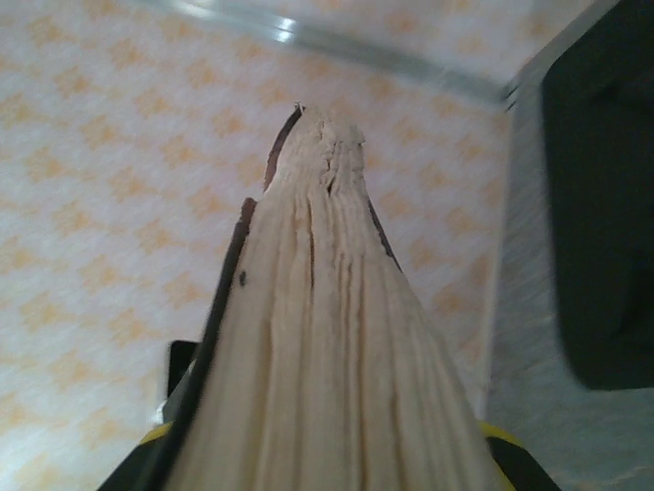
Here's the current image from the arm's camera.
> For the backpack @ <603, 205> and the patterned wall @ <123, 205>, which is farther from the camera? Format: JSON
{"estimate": "patterned wall"}
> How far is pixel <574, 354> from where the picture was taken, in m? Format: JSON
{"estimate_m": 0.297}
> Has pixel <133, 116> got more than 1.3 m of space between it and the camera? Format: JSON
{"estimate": false}
